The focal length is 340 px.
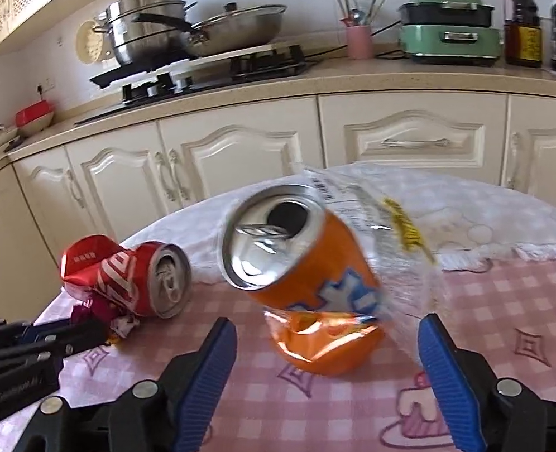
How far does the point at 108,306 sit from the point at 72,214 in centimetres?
109.7

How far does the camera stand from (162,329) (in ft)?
0.799

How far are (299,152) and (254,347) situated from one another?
0.605 metres

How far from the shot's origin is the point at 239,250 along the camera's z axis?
158 mm

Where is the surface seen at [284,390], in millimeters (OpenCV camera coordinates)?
(1, 94, 182)

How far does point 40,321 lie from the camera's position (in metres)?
0.274

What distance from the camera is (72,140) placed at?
92.5 cm

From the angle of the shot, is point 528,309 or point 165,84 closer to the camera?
point 528,309

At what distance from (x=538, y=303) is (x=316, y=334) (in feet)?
0.518

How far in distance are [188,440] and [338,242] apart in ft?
0.309

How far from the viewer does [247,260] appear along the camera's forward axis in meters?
0.153

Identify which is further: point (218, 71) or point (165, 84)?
point (218, 71)

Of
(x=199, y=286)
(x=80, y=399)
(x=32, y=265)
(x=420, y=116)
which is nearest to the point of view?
(x=80, y=399)

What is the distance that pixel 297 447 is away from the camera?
0.150m

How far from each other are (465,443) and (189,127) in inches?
32.91

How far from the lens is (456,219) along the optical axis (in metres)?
0.289

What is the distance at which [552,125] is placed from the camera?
0.554 m

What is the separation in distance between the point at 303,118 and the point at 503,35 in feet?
2.211

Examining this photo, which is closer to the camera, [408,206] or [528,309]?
[528,309]

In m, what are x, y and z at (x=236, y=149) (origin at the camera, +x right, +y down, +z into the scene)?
(-0.099, -0.179, 0.803)

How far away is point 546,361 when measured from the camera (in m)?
0.147

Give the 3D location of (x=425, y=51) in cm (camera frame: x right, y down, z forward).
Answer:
(33.4, -42.1, 68.9)

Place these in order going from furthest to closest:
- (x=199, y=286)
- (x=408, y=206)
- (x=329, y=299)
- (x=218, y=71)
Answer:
(x=218, y=71) > (x=408, y=206) > (x=199, y=286) > (x=329, y=299)
